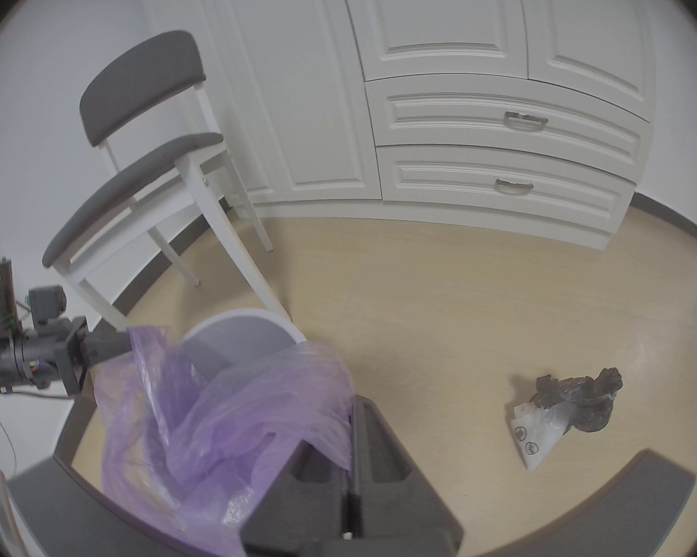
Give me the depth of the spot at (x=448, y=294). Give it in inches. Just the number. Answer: 19.3
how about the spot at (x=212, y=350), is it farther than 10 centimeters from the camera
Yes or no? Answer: Yes.
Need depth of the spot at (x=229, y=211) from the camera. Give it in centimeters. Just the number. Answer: 119.5
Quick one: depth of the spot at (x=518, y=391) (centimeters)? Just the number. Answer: 30.2
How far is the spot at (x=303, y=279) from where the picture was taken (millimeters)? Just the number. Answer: 631
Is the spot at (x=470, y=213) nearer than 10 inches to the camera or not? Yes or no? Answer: No.
